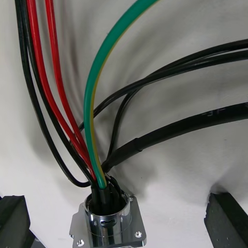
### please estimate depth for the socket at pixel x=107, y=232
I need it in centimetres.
8.6 centimetres or so.

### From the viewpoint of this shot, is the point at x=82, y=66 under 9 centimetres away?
Yes.

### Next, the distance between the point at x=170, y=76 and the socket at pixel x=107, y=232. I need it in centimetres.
About 6.7 centimetres, straight-line.

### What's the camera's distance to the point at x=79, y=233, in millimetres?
The camera is 91 millimetres from the point at x=79, y=233.

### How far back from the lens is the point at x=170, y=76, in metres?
The camera is 0.059 metres from the point at x=170, y=76.

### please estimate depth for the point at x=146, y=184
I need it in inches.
3.9 inches.

